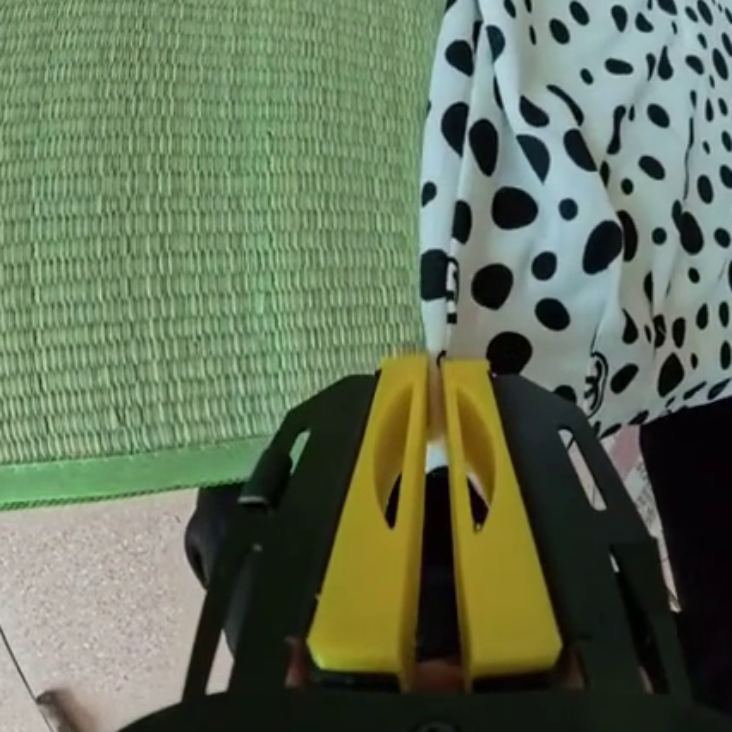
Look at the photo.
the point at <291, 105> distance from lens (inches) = 7
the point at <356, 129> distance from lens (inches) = 8
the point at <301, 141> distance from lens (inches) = 7
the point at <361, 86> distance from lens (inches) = 8
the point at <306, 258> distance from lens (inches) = 7
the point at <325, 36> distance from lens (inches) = 7
